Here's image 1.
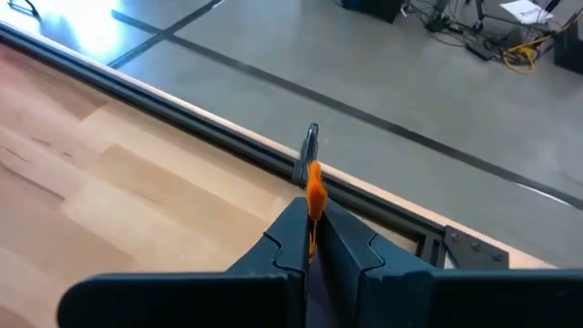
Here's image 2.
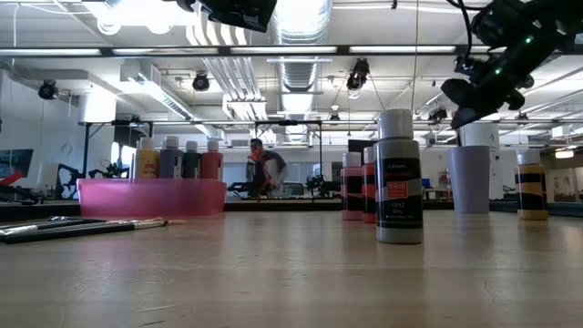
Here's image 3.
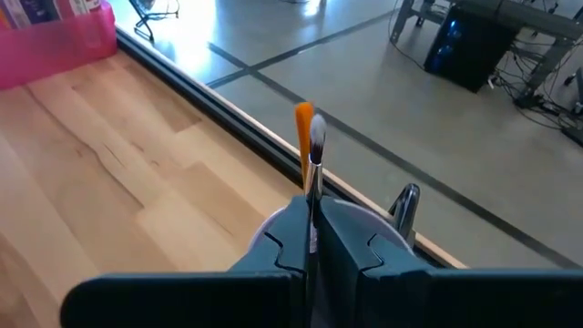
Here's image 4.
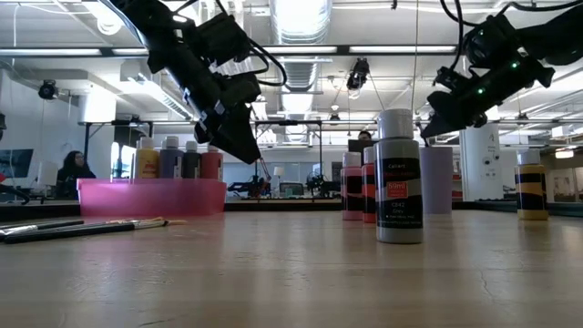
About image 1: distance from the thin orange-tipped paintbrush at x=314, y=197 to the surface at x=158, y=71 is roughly 182 centimetres
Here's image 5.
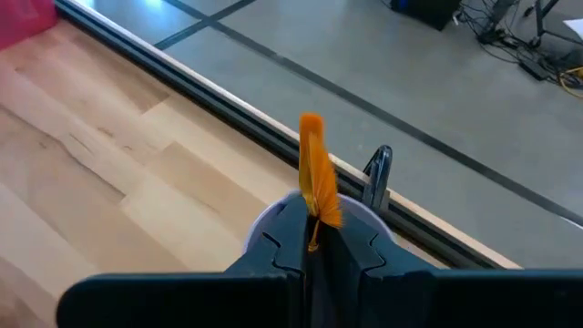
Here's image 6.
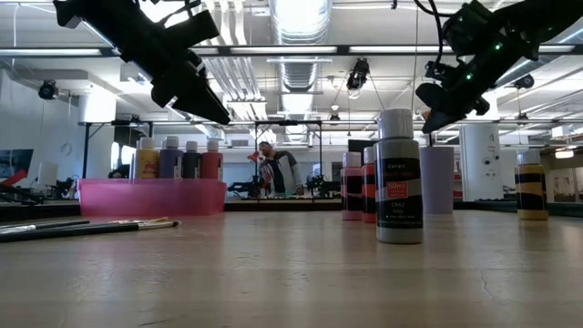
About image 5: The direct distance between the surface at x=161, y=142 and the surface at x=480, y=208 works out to 145 centimetres.
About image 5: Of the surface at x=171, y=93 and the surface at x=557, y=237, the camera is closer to the surface at x=171, y=93.
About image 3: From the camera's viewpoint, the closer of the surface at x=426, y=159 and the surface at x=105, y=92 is the surface at x=105, y=92.
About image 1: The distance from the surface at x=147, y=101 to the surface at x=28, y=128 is 13 centimetres.
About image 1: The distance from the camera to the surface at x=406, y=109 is 172 centimetres.
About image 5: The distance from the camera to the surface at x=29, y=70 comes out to 35 centimetres.
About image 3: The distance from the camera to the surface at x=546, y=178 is 164 centimetres.
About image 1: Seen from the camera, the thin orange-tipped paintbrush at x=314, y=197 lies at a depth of 9 centimetres.
